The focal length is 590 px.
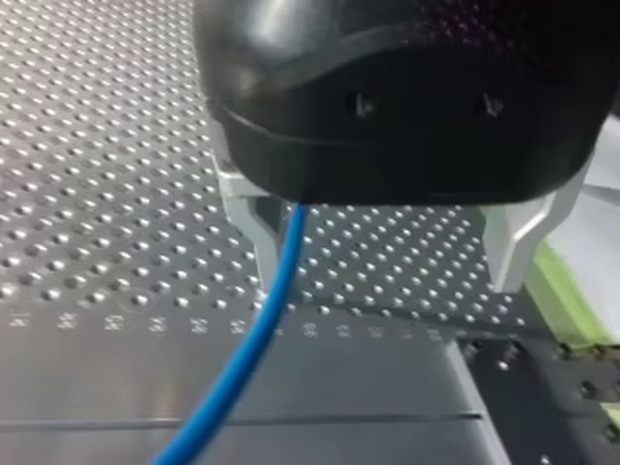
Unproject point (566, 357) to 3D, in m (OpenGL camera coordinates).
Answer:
(0.163, -0.079, -0.364)

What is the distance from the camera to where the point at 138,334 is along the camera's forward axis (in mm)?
286

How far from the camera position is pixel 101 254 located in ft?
1.044

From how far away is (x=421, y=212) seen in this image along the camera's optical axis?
0.447m

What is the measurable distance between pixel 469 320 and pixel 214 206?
0.178 meters

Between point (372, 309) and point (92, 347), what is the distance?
15.6 centimetres

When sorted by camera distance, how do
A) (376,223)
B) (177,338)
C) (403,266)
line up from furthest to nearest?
(376,223), (403,266), (177,338)

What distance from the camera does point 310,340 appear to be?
315mm

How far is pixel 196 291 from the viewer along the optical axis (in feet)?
1.053

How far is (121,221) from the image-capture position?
341 millimetres

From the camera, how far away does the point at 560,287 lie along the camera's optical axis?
0.426 metres

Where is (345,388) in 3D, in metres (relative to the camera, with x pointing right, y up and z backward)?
(0.018, -0.080, -0.298)

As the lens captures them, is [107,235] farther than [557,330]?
No

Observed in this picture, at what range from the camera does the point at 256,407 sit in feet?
0.899

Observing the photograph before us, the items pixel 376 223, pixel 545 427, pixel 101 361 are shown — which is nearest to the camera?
pixel 101 361

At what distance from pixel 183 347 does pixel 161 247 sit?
71 mm

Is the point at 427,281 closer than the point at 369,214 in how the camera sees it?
Yes

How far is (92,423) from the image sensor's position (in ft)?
0.808

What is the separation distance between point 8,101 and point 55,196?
9.8 cm

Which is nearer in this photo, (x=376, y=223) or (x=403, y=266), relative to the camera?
(x=403, y=266)

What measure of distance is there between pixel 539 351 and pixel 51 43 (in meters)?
0.418

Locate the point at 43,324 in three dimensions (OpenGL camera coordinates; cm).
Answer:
(-12.1, -4.2, -27.6)

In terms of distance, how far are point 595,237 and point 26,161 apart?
1.450ft
